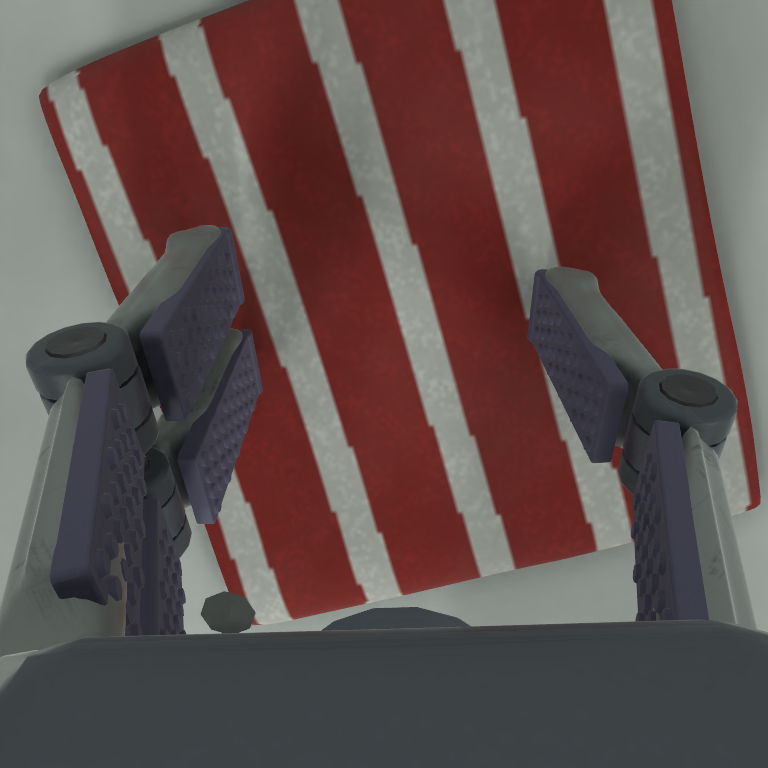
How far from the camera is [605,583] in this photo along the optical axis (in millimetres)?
178

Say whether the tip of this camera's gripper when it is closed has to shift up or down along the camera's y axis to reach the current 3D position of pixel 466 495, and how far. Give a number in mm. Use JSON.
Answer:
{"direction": "down", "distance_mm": 40}

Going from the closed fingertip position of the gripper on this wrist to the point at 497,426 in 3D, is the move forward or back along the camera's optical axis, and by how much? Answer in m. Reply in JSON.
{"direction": "forward", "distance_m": 0.030}

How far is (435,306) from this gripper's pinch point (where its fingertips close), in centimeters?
3.0

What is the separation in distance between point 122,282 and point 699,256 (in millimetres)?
148

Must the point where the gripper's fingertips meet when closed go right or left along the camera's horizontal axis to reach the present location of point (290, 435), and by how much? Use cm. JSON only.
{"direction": "left", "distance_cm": 2.8}

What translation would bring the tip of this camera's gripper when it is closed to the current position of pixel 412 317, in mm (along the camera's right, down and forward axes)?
(6, -8, 26)

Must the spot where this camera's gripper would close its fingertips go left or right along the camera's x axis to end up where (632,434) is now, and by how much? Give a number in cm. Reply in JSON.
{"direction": "right", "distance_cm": 4.0}

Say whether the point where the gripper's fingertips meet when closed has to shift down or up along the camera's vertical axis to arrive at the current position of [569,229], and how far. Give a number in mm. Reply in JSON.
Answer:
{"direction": "up", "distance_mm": 29}

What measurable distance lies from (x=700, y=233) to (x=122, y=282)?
148 mm

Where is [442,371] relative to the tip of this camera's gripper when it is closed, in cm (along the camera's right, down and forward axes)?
(1.4, 0.6, 2.8)

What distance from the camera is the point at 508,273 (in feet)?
0.505

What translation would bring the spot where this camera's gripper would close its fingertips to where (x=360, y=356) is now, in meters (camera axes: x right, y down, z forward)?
(-0.008, 0.002, 0.029)

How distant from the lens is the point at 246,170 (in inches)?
5.96

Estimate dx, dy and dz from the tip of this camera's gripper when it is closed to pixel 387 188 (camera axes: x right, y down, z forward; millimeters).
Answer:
(-1, -40, 18)

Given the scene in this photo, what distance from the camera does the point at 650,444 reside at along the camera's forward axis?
0.305 ft

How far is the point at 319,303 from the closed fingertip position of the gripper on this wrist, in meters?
0.035

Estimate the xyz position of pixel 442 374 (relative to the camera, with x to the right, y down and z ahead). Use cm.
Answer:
(1.6, -0.3, 16.1)

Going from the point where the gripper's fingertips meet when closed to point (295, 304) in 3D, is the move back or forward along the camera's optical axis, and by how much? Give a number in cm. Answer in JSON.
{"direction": "forward", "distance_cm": 2.7}

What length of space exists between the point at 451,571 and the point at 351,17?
0.145 metres
